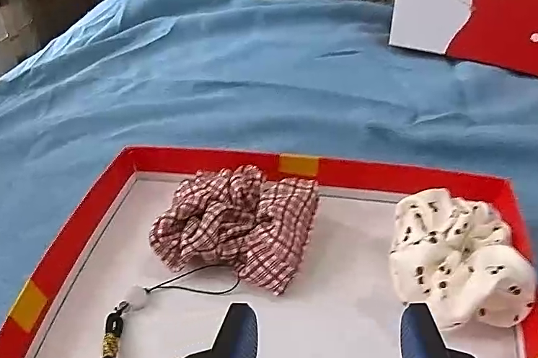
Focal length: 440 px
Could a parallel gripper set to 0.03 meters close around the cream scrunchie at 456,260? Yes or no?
No.
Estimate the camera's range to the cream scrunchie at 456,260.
19.8 centimeters.
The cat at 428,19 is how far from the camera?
44.9 centimeters.
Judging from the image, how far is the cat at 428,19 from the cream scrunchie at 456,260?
34.1 centimeters.
